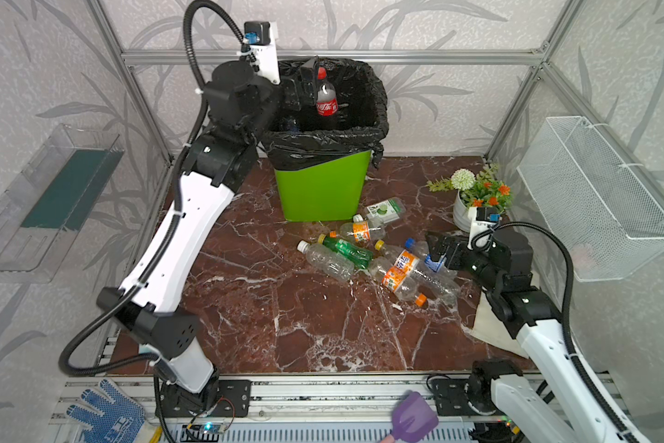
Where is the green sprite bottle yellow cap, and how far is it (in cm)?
(360, 256), 91.6 cm
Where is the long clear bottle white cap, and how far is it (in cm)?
(321, 256), 92.1 cm
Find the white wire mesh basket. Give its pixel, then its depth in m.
(591, 223), 0.807 m
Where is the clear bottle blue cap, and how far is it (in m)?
(421, 267), 0.915 m
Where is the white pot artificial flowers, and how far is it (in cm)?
(483, 189), 95.8 cm
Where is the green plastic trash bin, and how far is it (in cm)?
(330, 188), 94.5 cm
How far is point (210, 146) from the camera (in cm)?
47.8
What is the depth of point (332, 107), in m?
0.97
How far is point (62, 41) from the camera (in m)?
0.77
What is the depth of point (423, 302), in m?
0.86
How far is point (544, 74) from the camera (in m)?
0.98
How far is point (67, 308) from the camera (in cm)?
78.5
